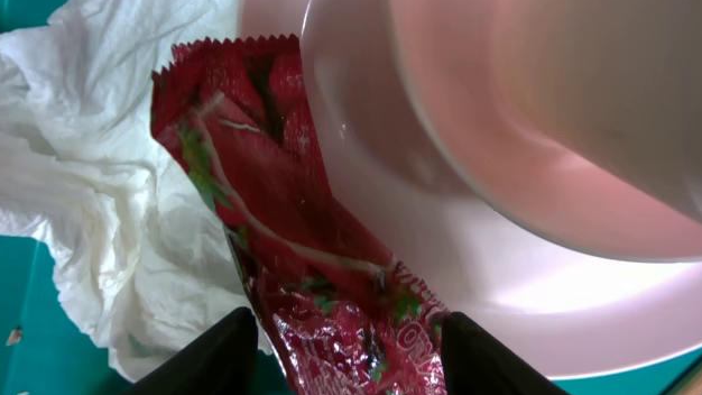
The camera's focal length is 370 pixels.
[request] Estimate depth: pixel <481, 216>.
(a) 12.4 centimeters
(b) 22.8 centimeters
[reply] a
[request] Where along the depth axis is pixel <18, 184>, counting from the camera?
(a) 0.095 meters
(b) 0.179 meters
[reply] a
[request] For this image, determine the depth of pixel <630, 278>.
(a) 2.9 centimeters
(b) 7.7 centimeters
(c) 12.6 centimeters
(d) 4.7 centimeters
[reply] c
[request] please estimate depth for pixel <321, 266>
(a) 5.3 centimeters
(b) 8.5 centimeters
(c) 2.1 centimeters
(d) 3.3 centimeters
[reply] b
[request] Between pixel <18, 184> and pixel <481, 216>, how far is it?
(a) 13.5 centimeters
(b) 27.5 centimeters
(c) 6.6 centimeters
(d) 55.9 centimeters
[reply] a
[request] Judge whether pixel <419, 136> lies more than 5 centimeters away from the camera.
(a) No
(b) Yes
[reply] b
